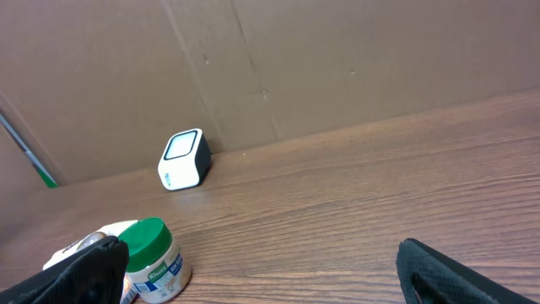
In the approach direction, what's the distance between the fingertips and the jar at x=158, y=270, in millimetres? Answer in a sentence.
The remaining forward travel before the fingers are even with the jar at x=158, y=270 is 150 millimetres.
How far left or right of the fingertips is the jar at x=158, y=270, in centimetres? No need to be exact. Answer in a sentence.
For the fingers to line up with the jar at x=158, y=270, the hand should shift 12 centimetres left.
